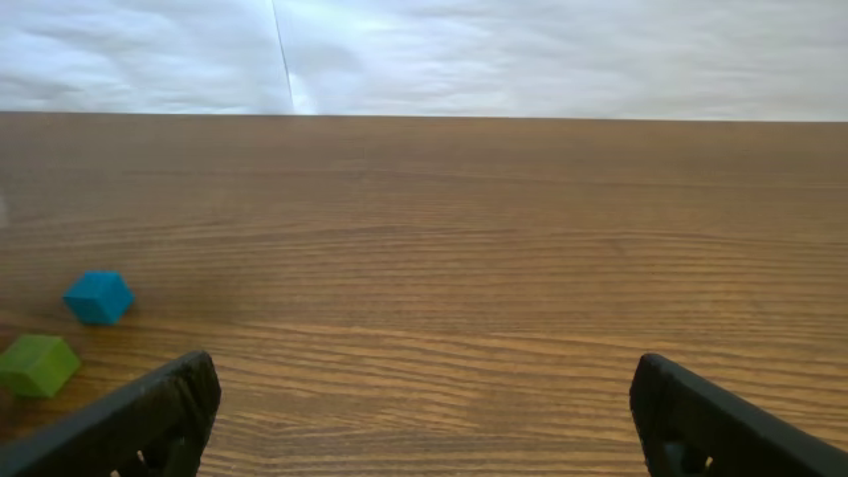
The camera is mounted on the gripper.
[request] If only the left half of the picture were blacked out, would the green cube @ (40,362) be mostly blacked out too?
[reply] yes
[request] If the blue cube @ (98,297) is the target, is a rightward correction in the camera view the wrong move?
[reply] yes
